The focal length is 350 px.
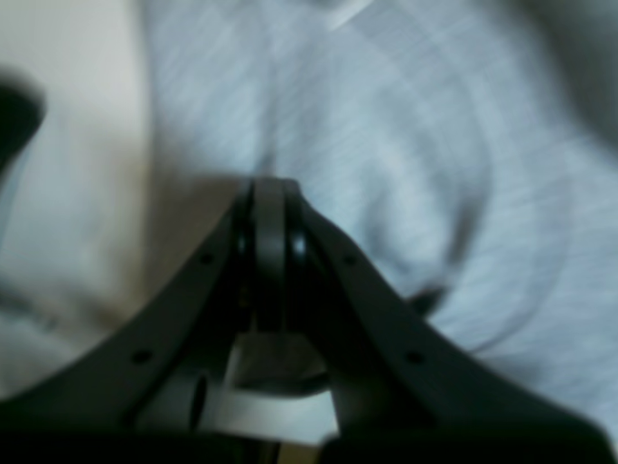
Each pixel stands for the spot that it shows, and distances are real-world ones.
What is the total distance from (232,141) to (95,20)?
8.3 cm

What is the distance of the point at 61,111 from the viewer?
0.16 metres

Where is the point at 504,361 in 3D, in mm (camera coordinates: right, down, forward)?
(87, 58, 166)

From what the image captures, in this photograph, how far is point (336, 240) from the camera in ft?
0.30

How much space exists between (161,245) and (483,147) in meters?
0.15

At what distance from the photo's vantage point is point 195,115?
0.15m

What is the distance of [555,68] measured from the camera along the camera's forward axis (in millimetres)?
141

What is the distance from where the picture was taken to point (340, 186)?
0.15 meters

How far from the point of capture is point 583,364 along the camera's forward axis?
0.16 meters

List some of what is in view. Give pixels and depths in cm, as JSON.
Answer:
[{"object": "grey cloth", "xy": [443, 168], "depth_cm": 15.3}]

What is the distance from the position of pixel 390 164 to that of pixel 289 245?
7.9 centimetres

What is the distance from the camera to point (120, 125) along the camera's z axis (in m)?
0.16

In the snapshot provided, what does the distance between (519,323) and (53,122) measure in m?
0.23

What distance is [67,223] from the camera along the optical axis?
17.1cm

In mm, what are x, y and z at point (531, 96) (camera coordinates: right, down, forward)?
(86, -53, 145)
